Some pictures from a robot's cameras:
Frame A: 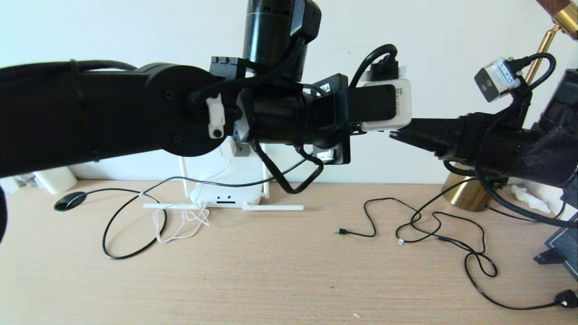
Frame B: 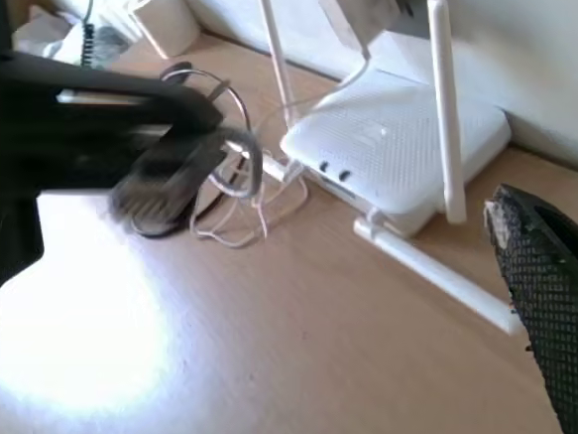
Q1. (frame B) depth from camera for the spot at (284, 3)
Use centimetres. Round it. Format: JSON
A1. {"value_cm": 73}

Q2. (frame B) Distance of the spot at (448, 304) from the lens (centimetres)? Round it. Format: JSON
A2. {"value_cm": 47}

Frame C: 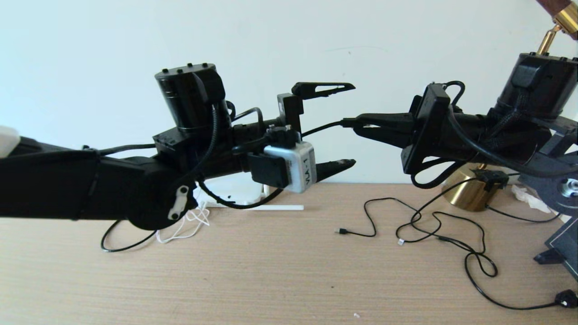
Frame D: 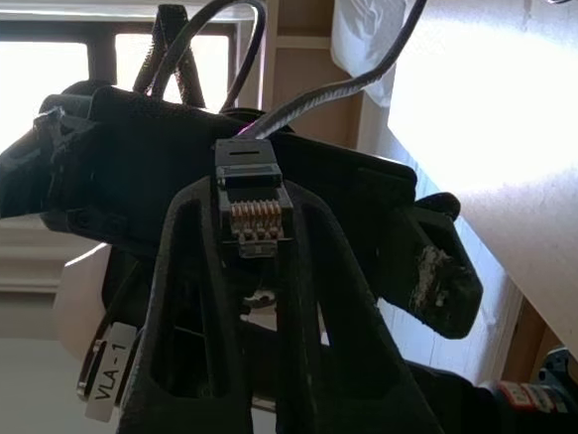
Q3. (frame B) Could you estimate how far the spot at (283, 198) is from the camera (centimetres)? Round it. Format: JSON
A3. {"value_cm": 63}

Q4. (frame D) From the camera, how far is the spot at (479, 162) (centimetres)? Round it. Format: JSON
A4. {"value_cm": 81}

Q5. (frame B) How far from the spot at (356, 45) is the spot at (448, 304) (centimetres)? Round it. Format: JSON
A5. {"value_cm": 21}

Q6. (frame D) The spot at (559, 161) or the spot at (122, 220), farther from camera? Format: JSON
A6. {"value": "spot at (559, 161)"}

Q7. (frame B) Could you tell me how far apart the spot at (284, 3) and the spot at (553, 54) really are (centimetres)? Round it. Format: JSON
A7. {"value_cm": 36}

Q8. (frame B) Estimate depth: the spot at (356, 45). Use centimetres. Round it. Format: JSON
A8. {"value_cm": 52}

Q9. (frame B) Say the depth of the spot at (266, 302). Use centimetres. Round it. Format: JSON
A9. {"value_cm": 55}

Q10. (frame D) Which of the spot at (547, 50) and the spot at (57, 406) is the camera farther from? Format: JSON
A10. {"value": "spot at (57, 406)"}

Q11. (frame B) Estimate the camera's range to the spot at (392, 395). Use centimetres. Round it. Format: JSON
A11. {"value_cm": 44}

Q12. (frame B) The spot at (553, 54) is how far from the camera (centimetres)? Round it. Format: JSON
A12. {"value_cm": 45}

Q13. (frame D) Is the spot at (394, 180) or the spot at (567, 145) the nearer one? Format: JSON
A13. {"value": "spot at (394, 180)"}

